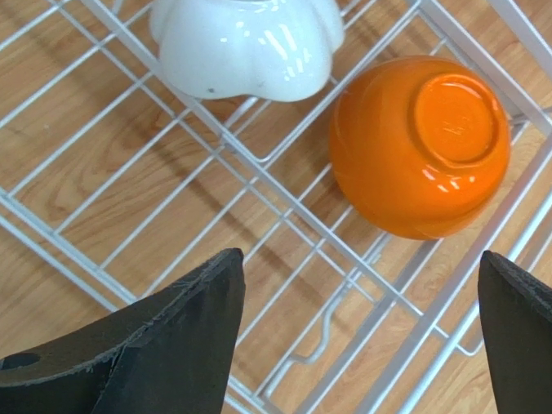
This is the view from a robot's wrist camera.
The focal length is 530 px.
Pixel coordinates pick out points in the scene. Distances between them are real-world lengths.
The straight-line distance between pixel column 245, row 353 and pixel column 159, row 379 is 258 mm.
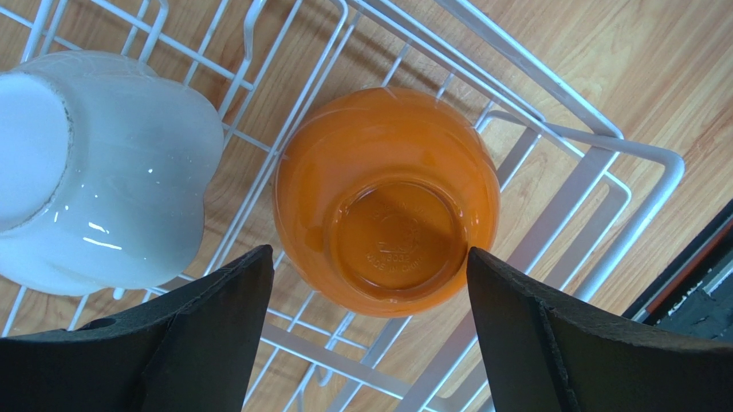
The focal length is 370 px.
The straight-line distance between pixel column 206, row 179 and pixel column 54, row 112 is 49 mm.
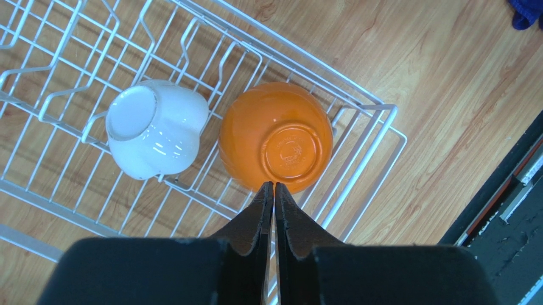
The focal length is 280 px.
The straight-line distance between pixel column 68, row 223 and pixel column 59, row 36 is 227 mm.
